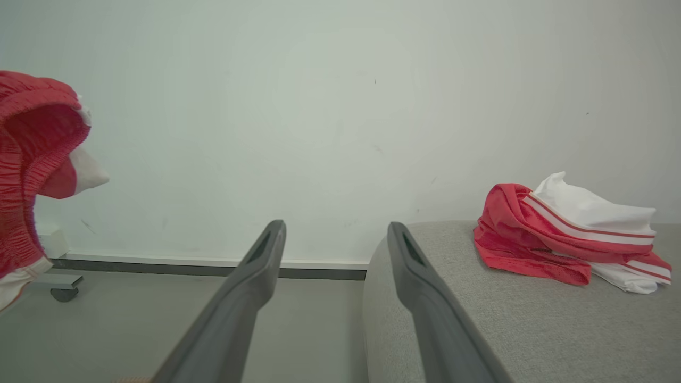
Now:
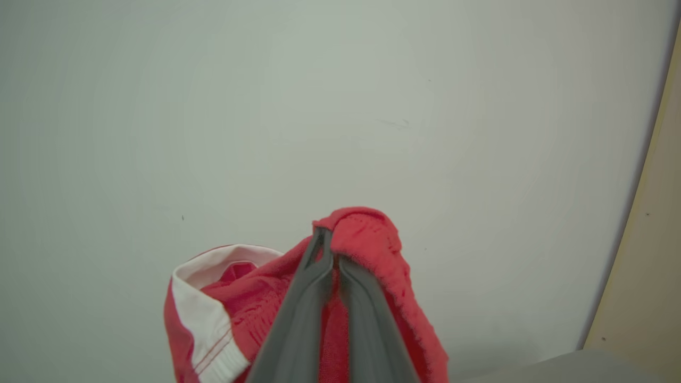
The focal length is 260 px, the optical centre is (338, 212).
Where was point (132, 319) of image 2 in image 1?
[311, 159]
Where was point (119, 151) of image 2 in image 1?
[300, 19]
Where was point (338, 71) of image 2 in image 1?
out of view
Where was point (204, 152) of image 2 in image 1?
[362, 13]
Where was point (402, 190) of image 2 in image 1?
[532, 36]
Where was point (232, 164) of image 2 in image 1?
[384, 22]
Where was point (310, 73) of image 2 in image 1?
out of view
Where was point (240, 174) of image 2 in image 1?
[389, 31]
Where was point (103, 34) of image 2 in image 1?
out of view
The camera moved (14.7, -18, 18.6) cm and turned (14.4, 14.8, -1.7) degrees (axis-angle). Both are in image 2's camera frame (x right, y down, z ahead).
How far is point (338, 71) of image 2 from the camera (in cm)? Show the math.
In image 1: out of view, so can't triangulate
Depth: about 48.2 cm
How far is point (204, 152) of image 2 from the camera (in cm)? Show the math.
In image 1: (362, 13)
Lens distortion: small
Corrected for the turn = (362, 13) rotated by (-14.4, -14.8, 1.7) degrees = (300, 100)
Parallax in x = 300 - 204 = 96 px
Pixels from centre = 300 - 338 = -38 px
Depth = (focal length * move right - pixels from centre * move ahead) / parallax = (260 * 14.7 - (-38) * 18.6) / 96 = (3822 - (-706.8)) / 96 = 4528.8 / 96 = 47.2 cm
